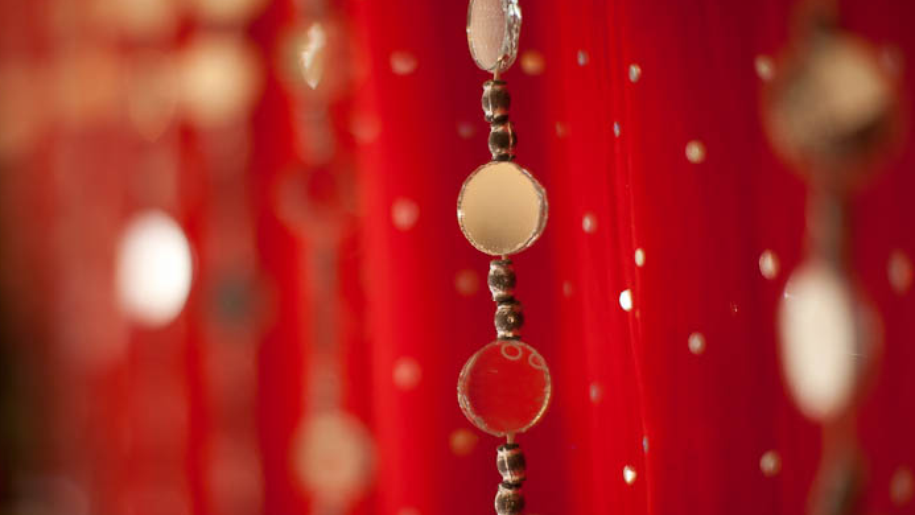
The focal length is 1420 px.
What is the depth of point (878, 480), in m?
0.33
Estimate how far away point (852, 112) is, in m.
0.22
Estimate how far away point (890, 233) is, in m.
0.34
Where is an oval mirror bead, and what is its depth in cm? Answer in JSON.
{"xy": [819, 341], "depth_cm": 22.6}
